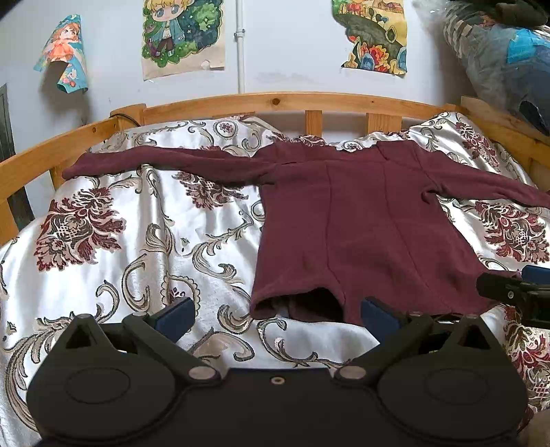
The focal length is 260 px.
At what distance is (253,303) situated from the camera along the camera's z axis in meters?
0.235

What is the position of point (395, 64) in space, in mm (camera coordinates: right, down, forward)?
(387, -567, 638)

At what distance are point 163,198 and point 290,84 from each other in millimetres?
539

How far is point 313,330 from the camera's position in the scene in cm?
23.2

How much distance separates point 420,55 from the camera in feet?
2.010

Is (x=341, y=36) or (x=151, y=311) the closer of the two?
(x=151, y=311)

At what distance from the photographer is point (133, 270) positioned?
0.852 ft

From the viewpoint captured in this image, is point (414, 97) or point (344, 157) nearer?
point (344, 157)

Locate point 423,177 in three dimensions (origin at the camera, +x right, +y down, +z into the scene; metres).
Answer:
(0.319, -0.132, 0.489)

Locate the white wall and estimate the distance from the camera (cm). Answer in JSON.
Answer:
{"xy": [292, 52], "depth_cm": 61.5}

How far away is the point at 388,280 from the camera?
0.975 ft

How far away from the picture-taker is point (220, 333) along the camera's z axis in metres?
0.233

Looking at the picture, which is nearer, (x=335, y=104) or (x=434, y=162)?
(x=434, y=162)

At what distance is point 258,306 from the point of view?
25.4cm

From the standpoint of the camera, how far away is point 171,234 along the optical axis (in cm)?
34.1

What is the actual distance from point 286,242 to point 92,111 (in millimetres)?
801

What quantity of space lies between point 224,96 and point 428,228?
59.1cm

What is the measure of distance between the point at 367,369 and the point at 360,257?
291mm
